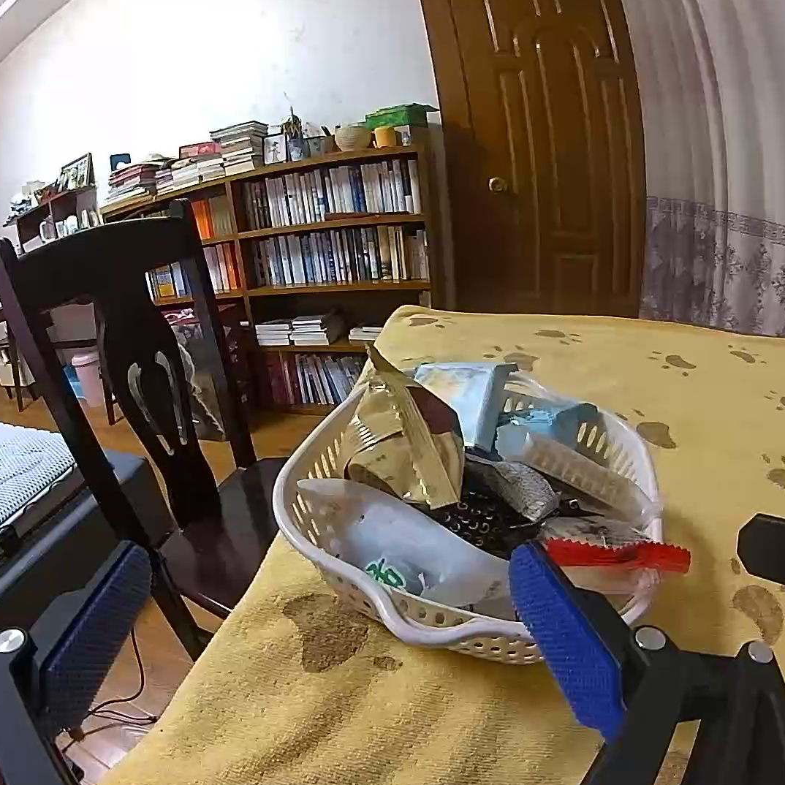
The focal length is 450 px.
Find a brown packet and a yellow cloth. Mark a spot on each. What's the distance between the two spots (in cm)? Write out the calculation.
Brown packet: at (401, 440), depth ≈ 15.9 cm
Yellow cloth: at (320, 751), depth ≈ 13.8 cm
Offset in the image plane ≈ 12.3 cm
Depth offset = 15.9 - 13.8 = 2.1 cm
Total distance = sqrt(offset in the image plane^2 + depth offset^2) = sqrt(12.3^2 + 2.1^2) = 12.5 cm
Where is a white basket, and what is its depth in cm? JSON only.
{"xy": [446, 622], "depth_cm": 13.5}
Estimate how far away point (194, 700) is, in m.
0.157
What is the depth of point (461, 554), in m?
0.146
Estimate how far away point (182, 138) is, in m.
1.834
